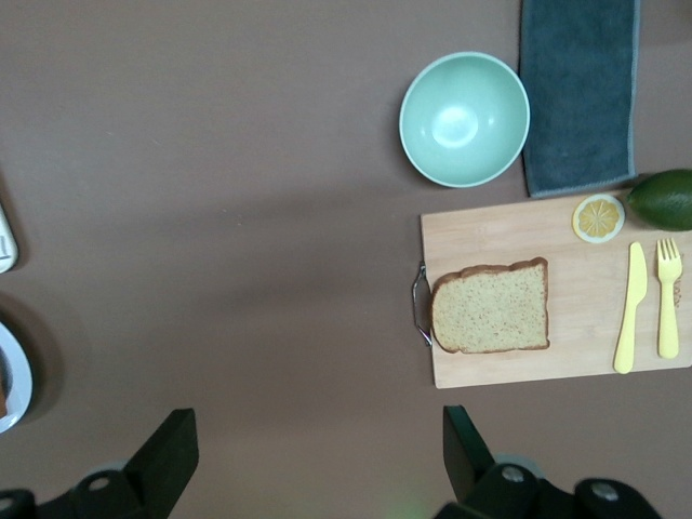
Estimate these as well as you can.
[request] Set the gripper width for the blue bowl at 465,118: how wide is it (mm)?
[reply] 133 millimeters
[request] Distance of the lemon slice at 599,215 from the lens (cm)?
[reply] 48.7 centimeters
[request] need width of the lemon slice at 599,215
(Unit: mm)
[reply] 57 millimeters
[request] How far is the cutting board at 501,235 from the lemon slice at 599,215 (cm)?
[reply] 11.4 centimeters
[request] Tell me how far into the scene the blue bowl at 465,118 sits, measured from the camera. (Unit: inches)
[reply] 18.5 inches
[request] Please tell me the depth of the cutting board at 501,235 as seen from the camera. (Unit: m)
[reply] 0.504 meters
